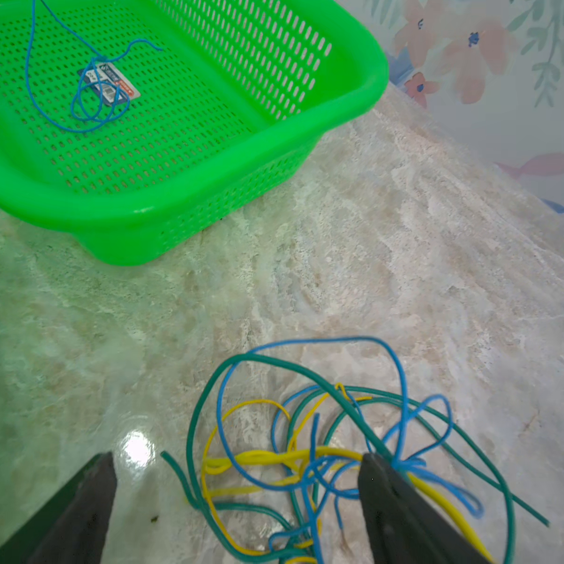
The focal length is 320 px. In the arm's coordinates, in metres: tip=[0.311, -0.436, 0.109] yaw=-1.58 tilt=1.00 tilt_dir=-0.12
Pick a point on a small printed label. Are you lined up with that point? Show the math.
Small printed label: pixel (112, 77)
Going straight down, the gripper lands at: (210, 473)
Error right in the picture ≈ -0.110 m
Error up in the picture ≈ 0.310 m
Picture right, in the arm's axes = (cos(yaw), sin(yaw)) = (cos(-1.58), sin(-1.58)) = (-0.009, -1.000)
Picture up, in the arm's axes = (-sin(yaw), cos(yaw)) = (1.000, -0.009)
Move = error right * picture right + error up * picture up = -0.110 * (-0.009, -1.000) + 0.310 * (1.000, -0.009) = (0.311, 0.107) m
Target = tip + move = (0.311, -0.436) + (0.311, 0.107) = (0.622, -0.329) m
Length of the move = sqrt(0.311^2 + 0.107^2) = 0.329 m
Lined up (within 0.02 m)? 0.329 >= 0.02, so no
